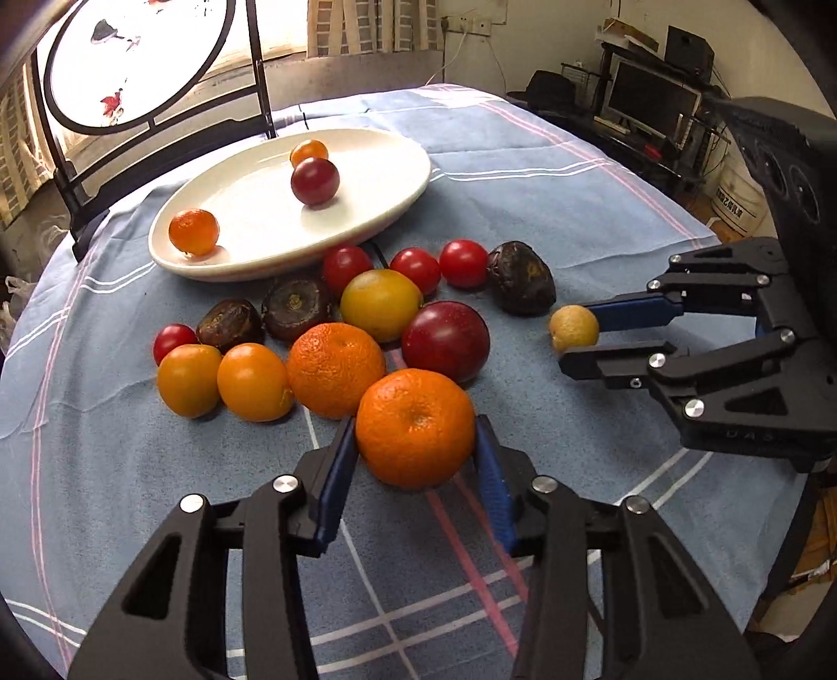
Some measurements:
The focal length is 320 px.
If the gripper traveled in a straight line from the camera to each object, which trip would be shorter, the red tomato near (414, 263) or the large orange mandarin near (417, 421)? the large orange mandarin
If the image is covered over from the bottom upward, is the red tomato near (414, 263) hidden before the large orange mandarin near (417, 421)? no
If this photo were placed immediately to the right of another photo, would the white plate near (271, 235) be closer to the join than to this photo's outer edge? yes
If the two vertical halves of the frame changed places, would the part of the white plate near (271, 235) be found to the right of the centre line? yes
